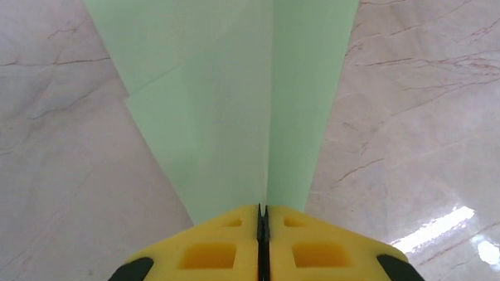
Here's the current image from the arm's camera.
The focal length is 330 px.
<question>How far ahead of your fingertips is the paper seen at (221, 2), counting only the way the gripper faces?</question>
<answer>0.056 metres</answer>
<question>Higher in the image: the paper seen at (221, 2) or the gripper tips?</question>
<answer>the paper seen at (221, 2)</answer>
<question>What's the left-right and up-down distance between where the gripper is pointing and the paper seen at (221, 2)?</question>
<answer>left 0.015 metres, up 0.052 metres</answer>
